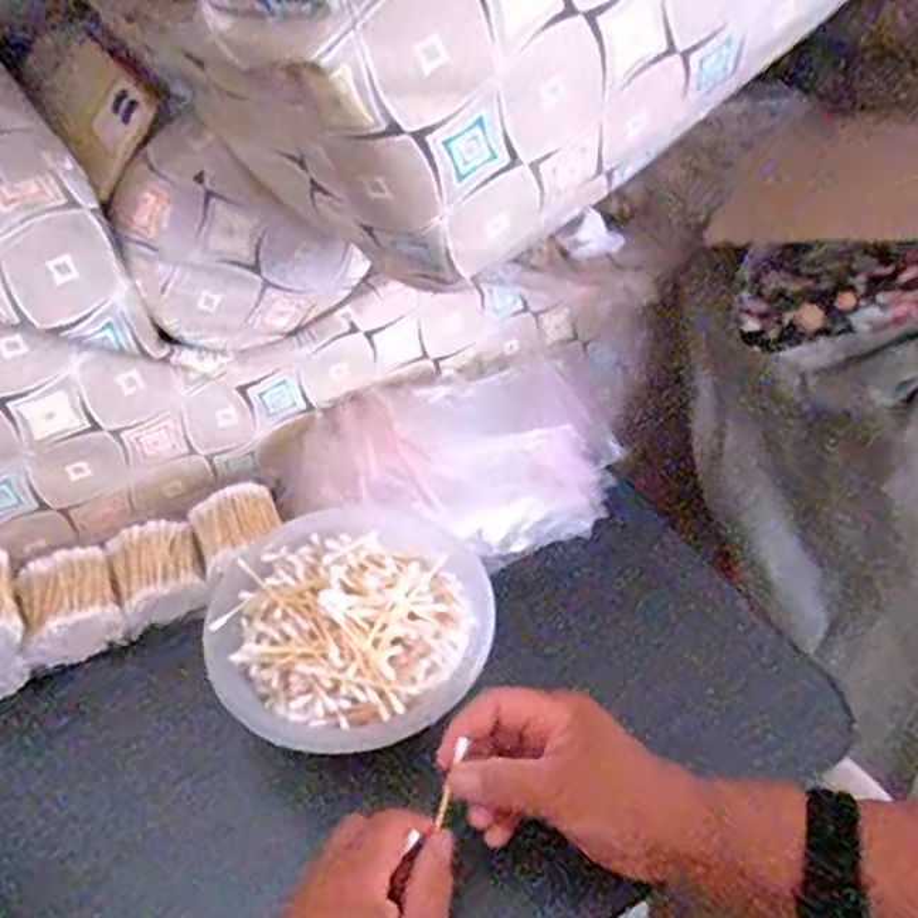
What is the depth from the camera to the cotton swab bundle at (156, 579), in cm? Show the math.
Edge pixels: (141, 524), (171, 622)
Physical size across the line of sight ≈ 7.1 cm
Size in pixels = √((171 - 141)² + (622 - 524)²) = 102 px
Focal length ≈ 830 px
Distance = focal length · physical size / size in pixels = 830 · 7.1 / 102 = 57.8 cm
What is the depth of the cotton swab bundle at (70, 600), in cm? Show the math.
Edge pixels: (55, 551), (82, 661)
Physical size across the line of sight ≈ 7.5 cm
Size in pixels = √((82 - 55)² + (661 - 551)²) = 113 px
Distance = focal length · physical size / size in pixels = 830 · 7.5 / 113 = 55.1 cm
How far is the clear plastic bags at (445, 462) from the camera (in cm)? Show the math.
Edge pixels: (279, 502), (615, 438)
Physical size across the line of sight ≈ 25.7 cm
Size in pixels = √((615 - 279)² + (502 - 438)²) = 342 px
Distance = focal length · physical size / size in pixels = 830 · 25.7 / 342 = 62.4 cm
